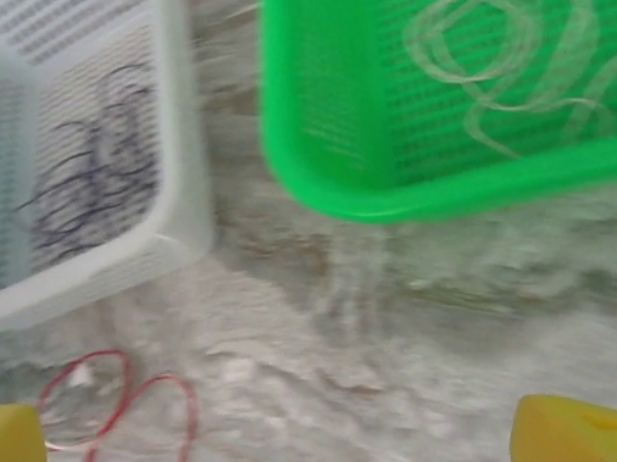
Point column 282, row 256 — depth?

370 mm

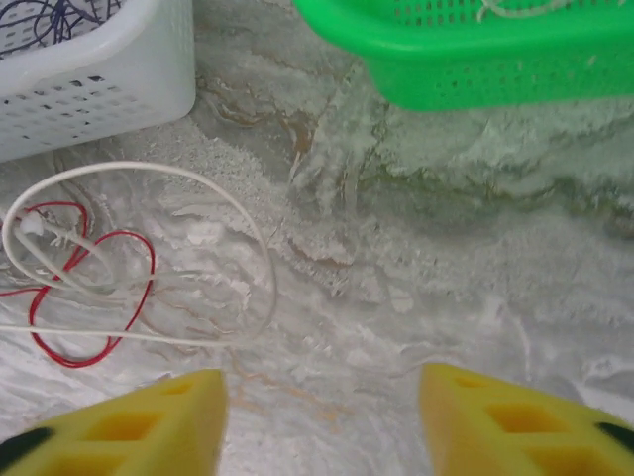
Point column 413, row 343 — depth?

201 mm

